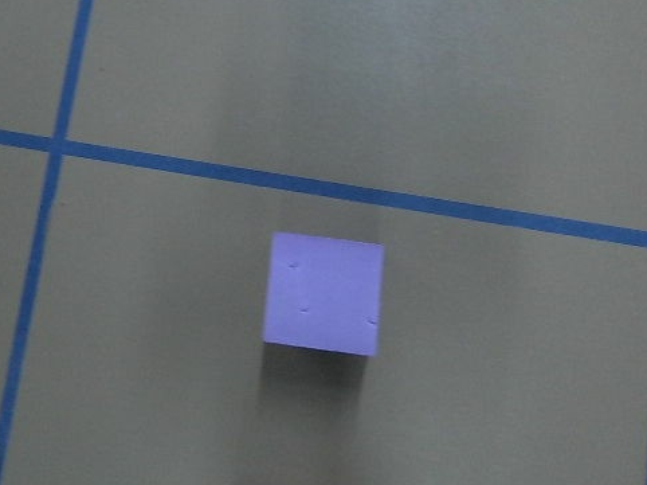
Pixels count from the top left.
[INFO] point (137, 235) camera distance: 408 mm
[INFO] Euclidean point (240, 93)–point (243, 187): 64 mm
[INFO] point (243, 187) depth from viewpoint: 407 mm
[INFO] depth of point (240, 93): 411 mm
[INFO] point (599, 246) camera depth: 397 mm
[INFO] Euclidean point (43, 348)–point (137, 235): 98 mm
